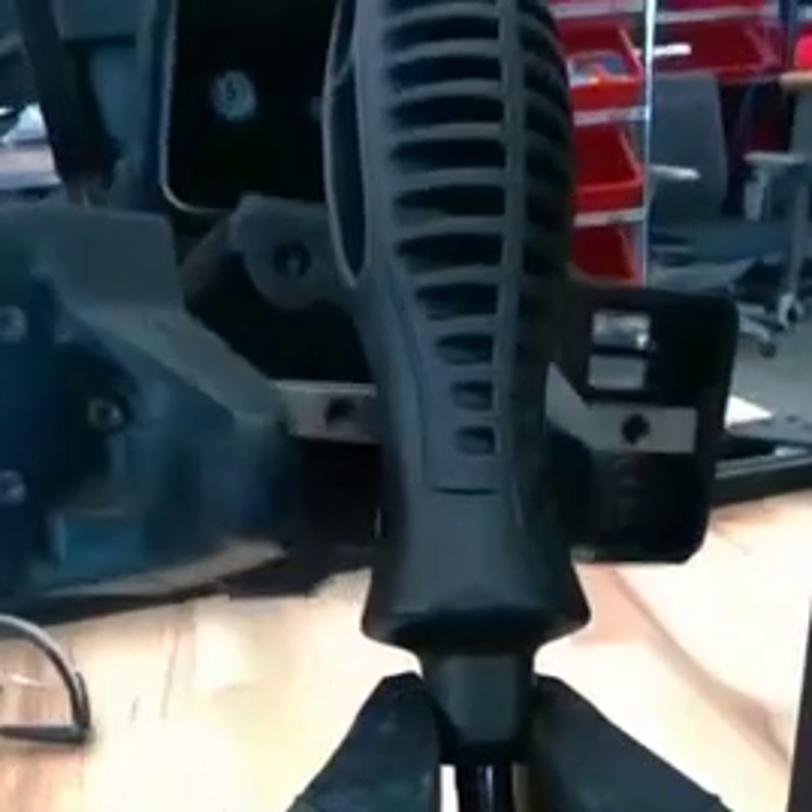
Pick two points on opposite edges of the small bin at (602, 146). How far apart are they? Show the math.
Real span ≈ 27.5 cm
Edges: (607, 127), (611, 211)
Apparent span = √((611 - 607)² + (211 - 127)²) = 84 px
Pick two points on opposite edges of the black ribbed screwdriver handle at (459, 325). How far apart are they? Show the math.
Real span ≈ 2.0 cm
Edges: (359, 328), (556, 323)
Apparent span = √((556 - 359)² + (328 - 323)²) = 197 px
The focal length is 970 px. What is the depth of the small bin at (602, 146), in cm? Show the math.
Distance = focal length · real span / apparent span = 970 · 27.5 / 84 = 317.6 cm
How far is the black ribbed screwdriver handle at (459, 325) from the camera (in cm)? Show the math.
Distance = focal length · real span / apparent span = 970 · 2.0 / 197 = 9.8 cm
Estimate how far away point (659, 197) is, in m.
3.531
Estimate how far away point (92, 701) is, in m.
0.462
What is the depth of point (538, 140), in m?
0.098
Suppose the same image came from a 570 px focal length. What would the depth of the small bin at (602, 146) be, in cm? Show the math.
Distance = focal length · real span / apparent span = 570 · 27.5 / 84 = 186.6 cm
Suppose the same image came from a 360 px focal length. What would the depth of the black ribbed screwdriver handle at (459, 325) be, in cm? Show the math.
Distance = focal length · real span / apparent span = 360 · 2.0 / 197 = 3.7 cm
